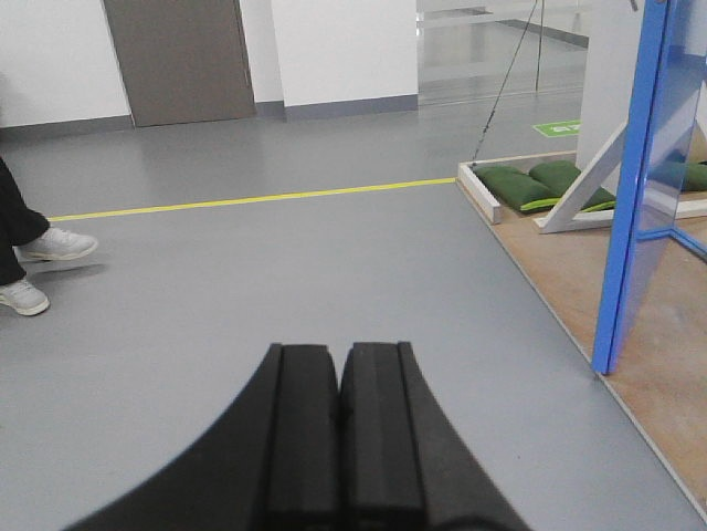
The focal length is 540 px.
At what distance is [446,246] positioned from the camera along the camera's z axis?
1978 millimetres

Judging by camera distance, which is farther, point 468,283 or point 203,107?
point 203,107

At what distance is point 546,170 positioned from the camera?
233.2 cm

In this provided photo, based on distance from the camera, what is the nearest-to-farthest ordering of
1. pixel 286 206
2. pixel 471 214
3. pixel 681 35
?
pixel 681 35 < pixel 471 214 < pixel 286 206

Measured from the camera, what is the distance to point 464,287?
172.7cm

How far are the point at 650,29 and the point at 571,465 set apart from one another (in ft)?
2.803

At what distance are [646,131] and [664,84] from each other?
0.092 metres

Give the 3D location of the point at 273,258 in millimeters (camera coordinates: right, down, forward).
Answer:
(-242, 63, 2000)

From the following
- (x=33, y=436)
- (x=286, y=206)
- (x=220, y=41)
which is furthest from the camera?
(x=220, y=41)

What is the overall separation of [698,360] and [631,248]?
41.1 cm

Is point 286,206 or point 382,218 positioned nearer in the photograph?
point 382,218

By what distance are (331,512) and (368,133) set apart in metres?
3.354

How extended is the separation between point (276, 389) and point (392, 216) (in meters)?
2.149

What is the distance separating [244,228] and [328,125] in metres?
1.551

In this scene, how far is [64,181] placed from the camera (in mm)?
2986

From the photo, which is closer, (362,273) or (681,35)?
(681,35)

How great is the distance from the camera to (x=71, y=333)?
167.7 centimetres

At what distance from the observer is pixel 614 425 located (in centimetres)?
118.6

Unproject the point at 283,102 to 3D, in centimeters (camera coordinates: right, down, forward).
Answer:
(-40.1, -99.7, 392.0)

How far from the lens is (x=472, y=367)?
1.393 meters

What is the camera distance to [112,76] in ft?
12.351

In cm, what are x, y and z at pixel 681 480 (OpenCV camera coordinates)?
(64.8, 45.4, 103.5)

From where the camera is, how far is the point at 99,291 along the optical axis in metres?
1.890
